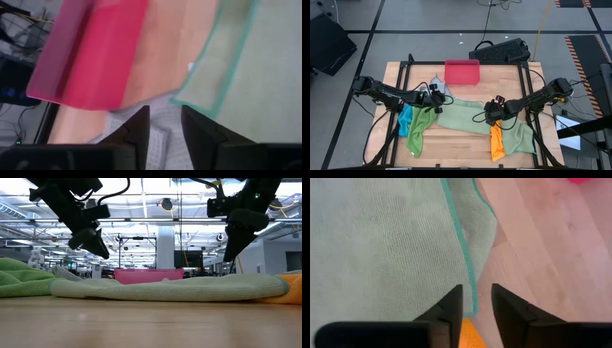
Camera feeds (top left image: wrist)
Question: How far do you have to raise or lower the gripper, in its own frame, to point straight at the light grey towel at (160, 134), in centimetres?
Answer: Approximately 6.9 centimetres down.

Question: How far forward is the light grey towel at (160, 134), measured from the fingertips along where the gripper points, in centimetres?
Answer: Around 6.6 centimetres to go.

